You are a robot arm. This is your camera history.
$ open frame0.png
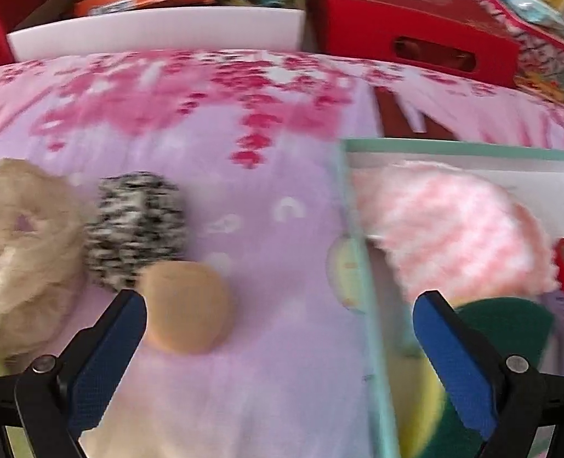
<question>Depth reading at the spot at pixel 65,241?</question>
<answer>16.1 centimetres</answer>
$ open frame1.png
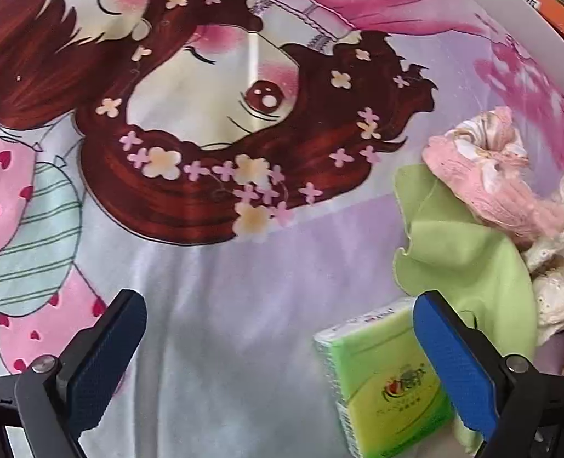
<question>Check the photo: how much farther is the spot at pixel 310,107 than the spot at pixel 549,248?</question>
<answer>4.4 centimetres</answer>
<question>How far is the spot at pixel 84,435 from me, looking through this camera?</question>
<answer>10.6 centimetres</answer>
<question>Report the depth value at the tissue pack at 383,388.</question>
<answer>11.8 centimetres</answer>
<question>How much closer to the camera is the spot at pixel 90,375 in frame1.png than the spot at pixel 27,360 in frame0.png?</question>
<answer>8.1 centimetres</answer>
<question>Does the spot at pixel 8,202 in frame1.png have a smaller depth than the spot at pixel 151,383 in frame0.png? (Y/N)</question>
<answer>Y</answer>
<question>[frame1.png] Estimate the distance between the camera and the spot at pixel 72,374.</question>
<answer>6.5 centimetres</answer>
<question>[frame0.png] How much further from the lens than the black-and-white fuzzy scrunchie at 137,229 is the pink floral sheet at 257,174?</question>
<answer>7.2 centimetres</answer>
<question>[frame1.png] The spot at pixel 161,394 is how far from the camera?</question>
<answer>12.0 centimetres</answer>
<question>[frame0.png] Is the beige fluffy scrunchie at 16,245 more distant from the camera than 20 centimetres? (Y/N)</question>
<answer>N</answer>
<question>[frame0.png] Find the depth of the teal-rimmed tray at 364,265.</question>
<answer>18.1 centimetres</answer>
